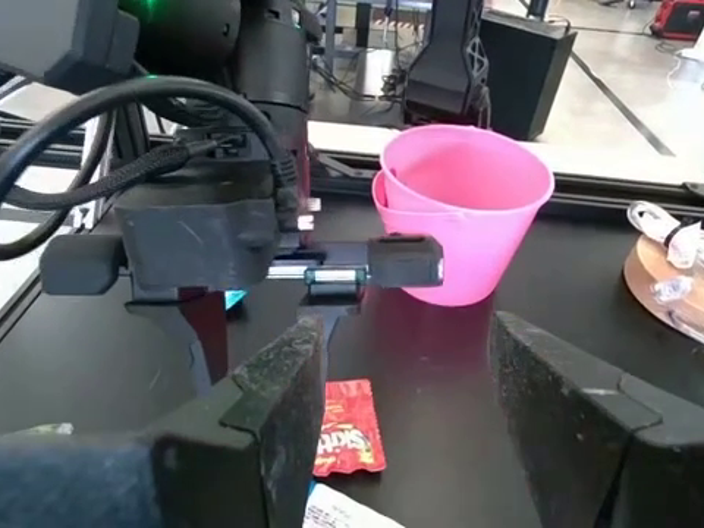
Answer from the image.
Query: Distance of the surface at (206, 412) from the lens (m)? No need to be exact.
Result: About 0.06 m.
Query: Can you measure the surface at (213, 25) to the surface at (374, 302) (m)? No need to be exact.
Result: About 0.29 m.
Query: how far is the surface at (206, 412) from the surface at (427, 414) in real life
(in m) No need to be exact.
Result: About 0.31 m.
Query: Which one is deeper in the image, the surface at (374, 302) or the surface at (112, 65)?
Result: The surface at (374, 302).
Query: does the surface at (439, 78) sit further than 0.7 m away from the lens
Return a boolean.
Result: False
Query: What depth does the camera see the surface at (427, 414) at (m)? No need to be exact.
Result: About 0.35 m.
